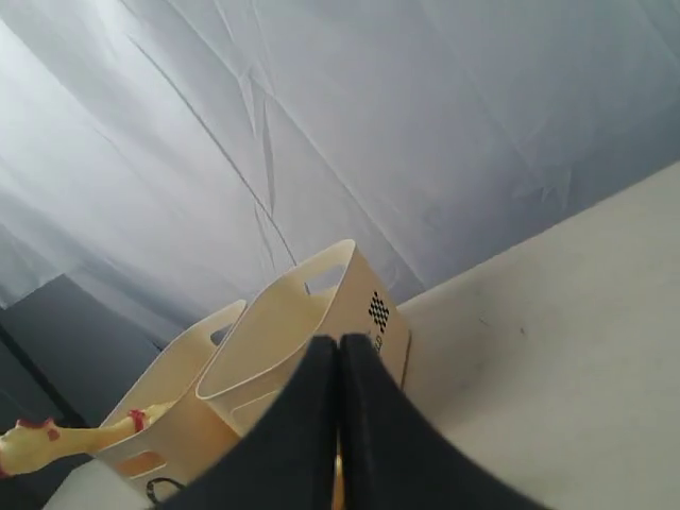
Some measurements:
For the surface at 171,455 versus the surface at 201,150, the deeper object is the surface at 201,150.
Of the surface at 312,481 and the surface at 551,153, the lower depth value goes to the surface at 312,481.
In camera coordinates, the surface at 532,175 has a depth of 76.3 cm.
Between the surface at 344,284 and the surface at 510,41, the greater distance from the camera belongs to the surface at 510,41.
distance from the surface at 510,41 to the surface at 312,481 is roughly 72.2 cm
